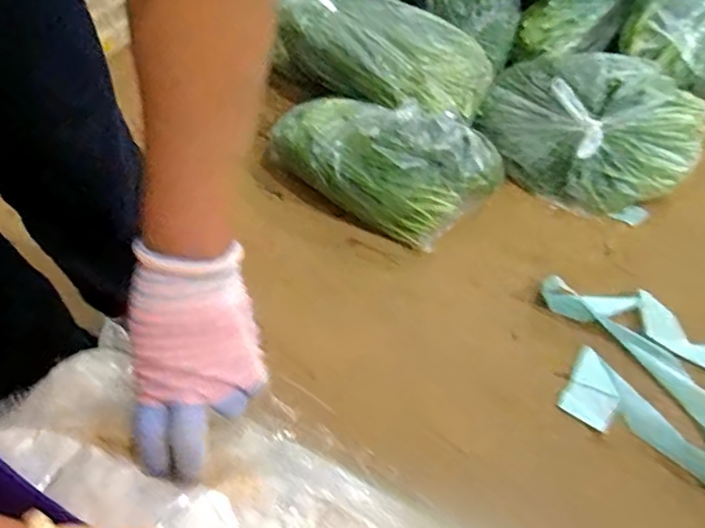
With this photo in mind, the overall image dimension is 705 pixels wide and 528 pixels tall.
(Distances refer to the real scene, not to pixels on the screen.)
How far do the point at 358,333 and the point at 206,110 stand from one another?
787 mm

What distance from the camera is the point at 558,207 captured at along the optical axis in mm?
1167

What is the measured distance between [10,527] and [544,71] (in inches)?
46.72

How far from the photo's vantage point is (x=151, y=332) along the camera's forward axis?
12.66 inches

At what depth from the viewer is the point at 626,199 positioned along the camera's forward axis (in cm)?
115.9

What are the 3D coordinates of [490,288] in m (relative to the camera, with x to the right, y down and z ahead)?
(0.245, 0.046, 1.058)

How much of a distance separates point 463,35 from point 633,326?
62.4cm

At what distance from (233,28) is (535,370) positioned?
2.762 ft

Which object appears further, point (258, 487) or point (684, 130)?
point (684, 130)

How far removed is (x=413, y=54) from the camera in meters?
1.11

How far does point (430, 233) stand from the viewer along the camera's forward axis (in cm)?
105.9

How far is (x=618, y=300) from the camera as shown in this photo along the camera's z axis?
3.387 feet

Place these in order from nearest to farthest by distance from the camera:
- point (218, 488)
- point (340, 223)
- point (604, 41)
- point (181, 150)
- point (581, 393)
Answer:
point (181, 150)
point (218, 488)
point (581, 393)
point (340, 223)
point (604, 41)

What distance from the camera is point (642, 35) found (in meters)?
1.19

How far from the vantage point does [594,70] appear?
113.8 cm

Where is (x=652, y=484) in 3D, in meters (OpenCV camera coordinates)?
(0.430, 0.323, 0.873)

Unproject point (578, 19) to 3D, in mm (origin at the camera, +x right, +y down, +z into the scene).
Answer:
(467, -515, 1277)

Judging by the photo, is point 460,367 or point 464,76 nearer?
point 460,367

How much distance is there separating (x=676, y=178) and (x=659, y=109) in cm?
13.2

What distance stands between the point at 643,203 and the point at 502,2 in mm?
482

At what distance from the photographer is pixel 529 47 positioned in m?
1.29

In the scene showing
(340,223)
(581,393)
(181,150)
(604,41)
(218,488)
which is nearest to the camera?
(181,150)

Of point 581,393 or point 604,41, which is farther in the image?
point 604,41
